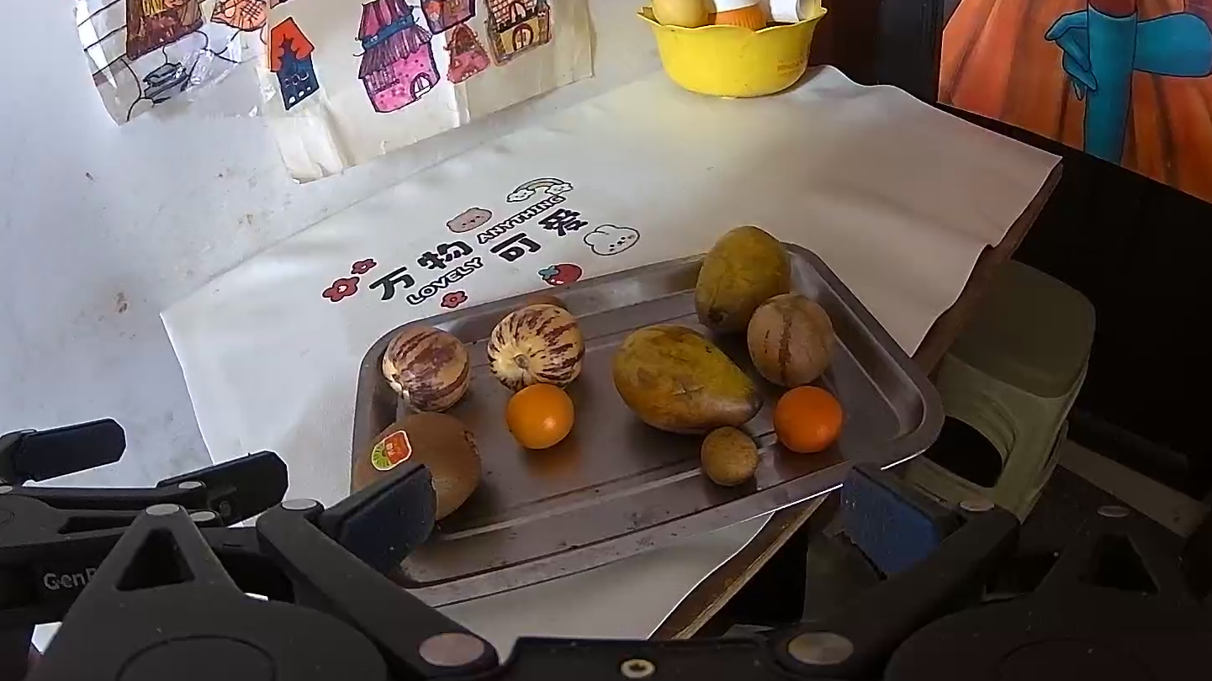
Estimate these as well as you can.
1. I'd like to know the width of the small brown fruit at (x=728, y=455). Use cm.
2.8 cm.
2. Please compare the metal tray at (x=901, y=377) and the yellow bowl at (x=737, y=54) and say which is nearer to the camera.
The metal tray.
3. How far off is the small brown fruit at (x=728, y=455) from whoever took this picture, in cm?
28.7 cm.
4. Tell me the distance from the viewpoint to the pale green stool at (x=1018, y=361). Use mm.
678 mm.
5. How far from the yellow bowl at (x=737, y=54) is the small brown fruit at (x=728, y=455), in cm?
47.0 cm.
